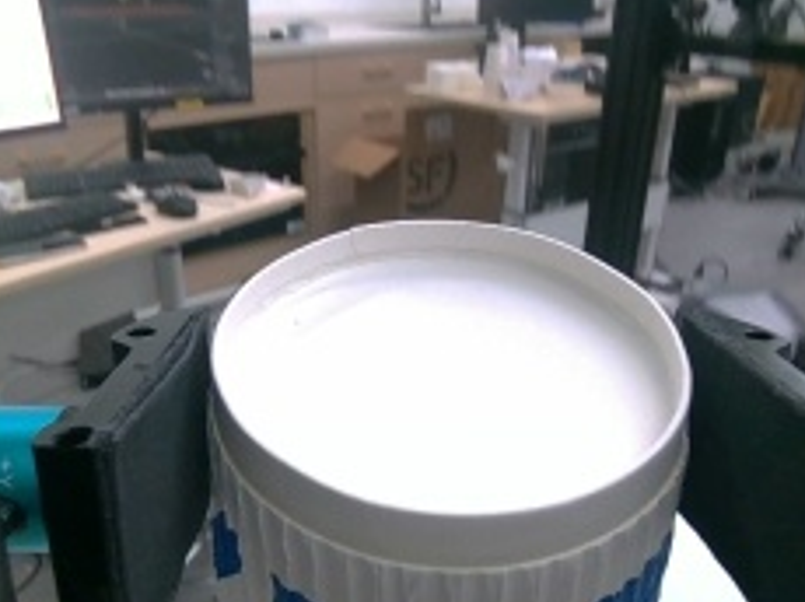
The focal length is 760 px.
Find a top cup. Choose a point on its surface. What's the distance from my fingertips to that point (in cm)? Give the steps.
Where the fingertips would meet: at (436, 403), depth ≈ 11.4 cm
Top cup: at (453, 460), depth ≈ 8.2 cm
Forward = object depth − fingertip depth = 8.2 − 11.4 = -3.2 cm
Right of the fingertips ≈ -0.1 cm
Down from the fingertips ≈ 0.4 cm
Distance = √(forward² + right² + down²) = √((-3.2)² + (-0.1)² + 0.4²) = 3.2 cm
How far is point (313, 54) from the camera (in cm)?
276.9
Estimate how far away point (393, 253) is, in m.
0.119
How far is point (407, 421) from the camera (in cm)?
8.7
